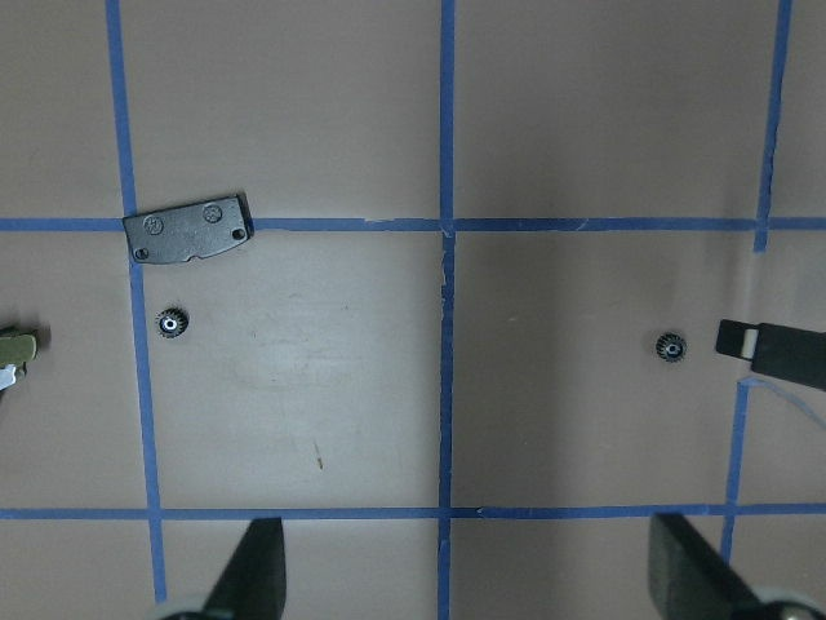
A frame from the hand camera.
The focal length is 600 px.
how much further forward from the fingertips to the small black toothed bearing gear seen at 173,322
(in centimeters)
30.2 centimetres

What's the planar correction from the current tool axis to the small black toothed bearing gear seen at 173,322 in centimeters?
left: 20.2 centimetres, then up: 1.6 centimetres

